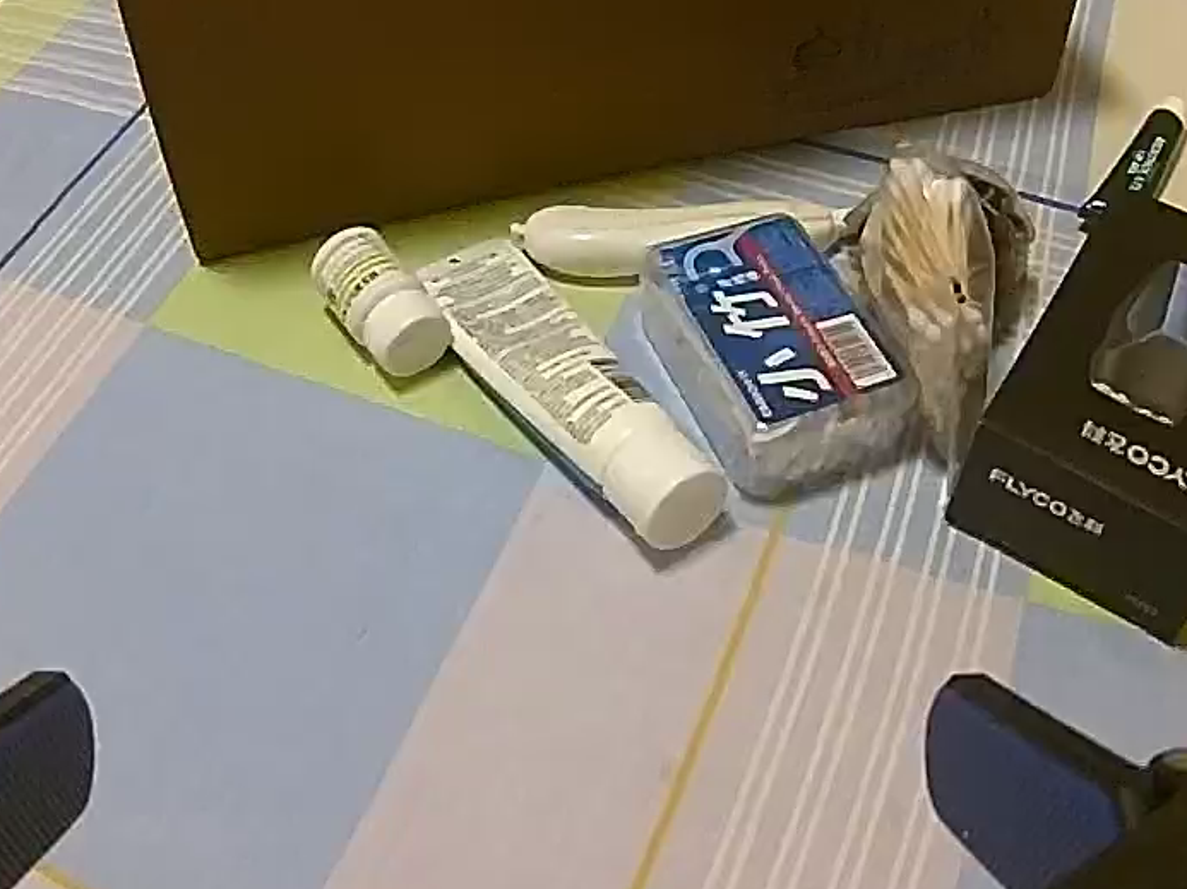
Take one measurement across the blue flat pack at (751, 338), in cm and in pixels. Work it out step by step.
True size ≈ 9.1 cm
Edge pixels: (679, 235), (848, 476)
Apparent size = √((848 - 679)² + (476 - 235)²) = 294 px
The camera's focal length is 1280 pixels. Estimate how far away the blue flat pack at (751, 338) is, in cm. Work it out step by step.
Depth = focal length · true size / apparent size = 1280 · 9.1 / 294 = 39.6 cm
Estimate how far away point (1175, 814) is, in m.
0.08
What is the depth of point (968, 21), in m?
0.43
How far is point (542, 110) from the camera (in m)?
0.42
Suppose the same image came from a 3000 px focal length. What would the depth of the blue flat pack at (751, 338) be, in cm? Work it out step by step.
Depth = focal length · true size / apparent size = 3000 · 9.1 / 294 = 92.9 cm
